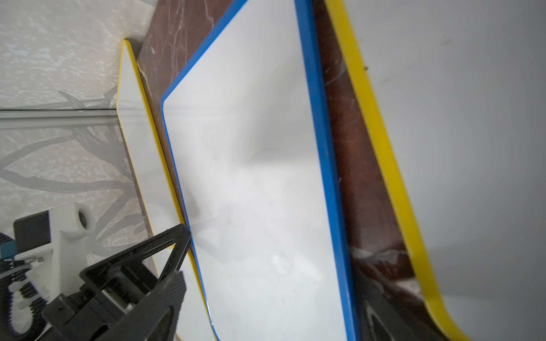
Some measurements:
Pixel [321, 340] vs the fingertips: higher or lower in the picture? Lower
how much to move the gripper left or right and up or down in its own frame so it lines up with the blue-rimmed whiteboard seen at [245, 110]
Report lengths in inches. Left 0.6in, then up 2.5in
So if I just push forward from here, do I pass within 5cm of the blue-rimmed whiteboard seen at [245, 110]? No
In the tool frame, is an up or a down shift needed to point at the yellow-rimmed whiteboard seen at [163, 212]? Down
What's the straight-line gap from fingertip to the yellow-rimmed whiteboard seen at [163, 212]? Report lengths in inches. 11.4in
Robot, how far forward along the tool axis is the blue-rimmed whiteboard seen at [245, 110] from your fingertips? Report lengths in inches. 2.7in
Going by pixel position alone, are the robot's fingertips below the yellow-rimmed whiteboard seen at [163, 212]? Yes
